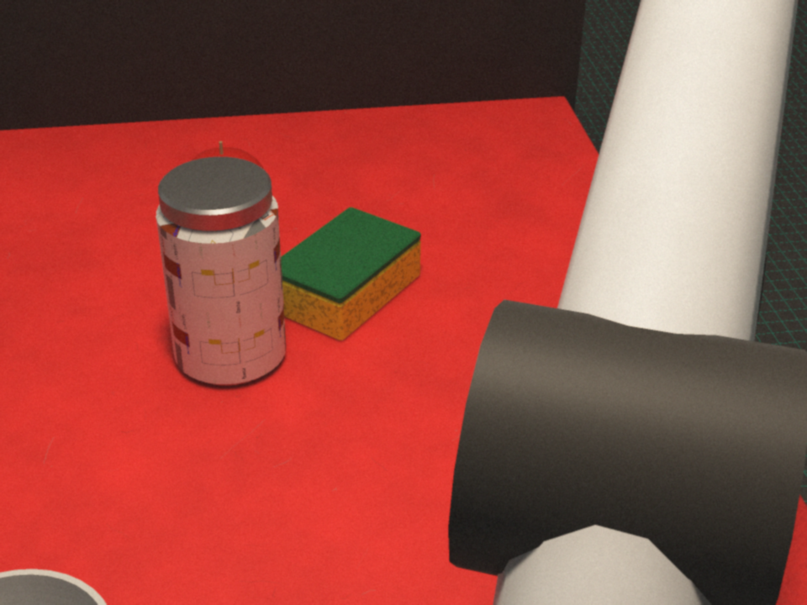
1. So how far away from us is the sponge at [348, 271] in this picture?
Relative to the camera, the sponge at [348, 271] sits at a depth of 32.5 inches.
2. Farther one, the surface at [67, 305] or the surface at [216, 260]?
Of the surface at [67, 305] and the surface at [216, 260], the more remote from the camera is the surface at [67, 305].
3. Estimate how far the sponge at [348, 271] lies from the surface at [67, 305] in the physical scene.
Between the surface at [67, 305] and the sponge at [348, 271], the distance is 8.1 inches.
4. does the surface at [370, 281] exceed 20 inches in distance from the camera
yes
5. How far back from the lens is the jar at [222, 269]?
The distance between the lens and the jar at [222, 269] is 28.5 inches.
